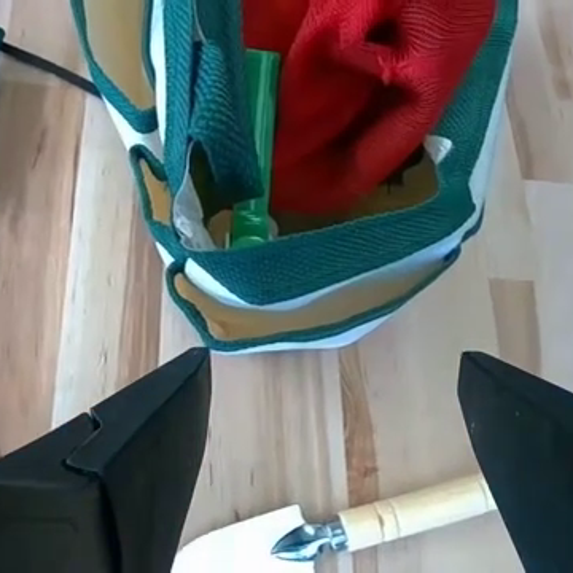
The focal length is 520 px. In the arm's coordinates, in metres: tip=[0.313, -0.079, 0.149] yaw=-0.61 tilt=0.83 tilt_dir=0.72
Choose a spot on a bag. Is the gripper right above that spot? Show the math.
Bag: pixel (301, 292)
Where the gripper would land: (234, 466)
Gap right in the image ≈ -0.003 m
Gap up in the image ≈ 0.027 m
Image right, in the arm's axes = (cos(yaw), sin(yaw)) = (cos(-0.61), sin(-0.61)) = (0.820, -0.573)
Image up, in the arm's axes = (-sin(yaw), cos(yaw)) = (0.573, 0.820)
Move = gap right × image right + gap up × image up = -0.003 × (0.820, -0.573) + 0.027 × (0.573, 0.820) = (0.013, 0.024) m
Target = tip + move = (0.313, -0.079) + (0.013, 0.024) = (0.326, -0.055) m
Distance to move = √(0.013² + 0.024²) = 0.027 m
Lined up (within 0.02 m)? 0.027 ≥ 0.02, so no
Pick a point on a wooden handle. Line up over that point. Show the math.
Wooden handle: pixel (432, 508)
Where the gripper would land: (234, 466)
Gap right in the image ≈ 0.090 m
Gap up in the image ≈ -0.017 m
Image right, in the arm's axes = (cos(yaw), sin(yaw)) = (cos(-0.61), sin(-0.61)) = (0.820, -0.573)
Image up, in the arm's axes = (-sin(yaw), cos(yaw)) = (0.573, 0.820)
Move = gap right × image right + gap up × image up = 0.090 × (0.820, -0.573) + (-0.017) × (0.573, 0.820) = (0.064, -0.066) m
Target = tip + move = (0.313, -0.079) + (0.064, -0.066) = (0.377, -0.145) m
Distance to move = √(0.064² + (-0.066)²) = 0.092 m
Lined up to begin with (within 0.02 m)? 0.092 ≥ 0.02, so no
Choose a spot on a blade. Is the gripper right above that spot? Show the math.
Blade: pixel (229, 549)
Where the gripper would land: (234, 466)
Gap right in the image ≈ 0.000 m
Gap up in the image ≈ -0.034 m
Image right, in the arm's axes = (cos(yaw), sin(yaw)) = (cos(-0.61), sin(-0.61)) = (0.820, -0.573)
Image up, in the arm's axes = (-sin(yaw), cos(yaw)) = (0.573, 0.820)
Move = gap right × image right + gap up × image up = 0.000 × (0.820, -0.573) + (-0.034) × (0.573, 0.820) = (-0.019, -0.028) m
Target = tip + move = (0.313, -0.079) + (-0.019, -0.028) = (0.294, -0.107) m
Distance to move = √((-0.019)² + (-0.028)²) = 0.034 m
Lined up (within 0.02 m)? 0.034 ≥ 0.02, so no
